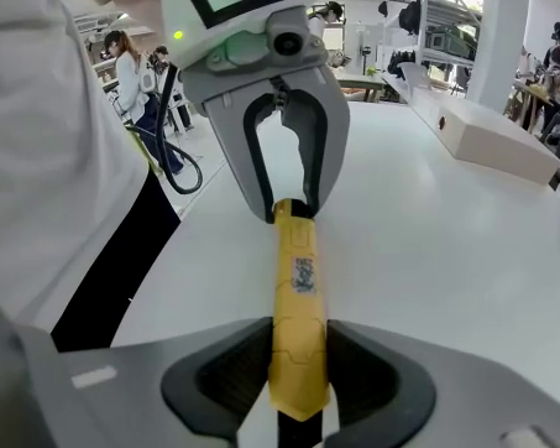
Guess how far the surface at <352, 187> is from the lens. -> ~7.7 inches
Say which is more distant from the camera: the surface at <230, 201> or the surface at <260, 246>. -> the surface at <230, 201>
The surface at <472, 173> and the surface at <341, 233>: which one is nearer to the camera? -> the surface at <341, 233>
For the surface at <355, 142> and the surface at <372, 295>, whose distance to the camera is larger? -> the surface at <355, 142>
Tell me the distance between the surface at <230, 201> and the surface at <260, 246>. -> ~2.9 inches
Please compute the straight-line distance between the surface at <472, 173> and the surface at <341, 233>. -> ~9.5 inches
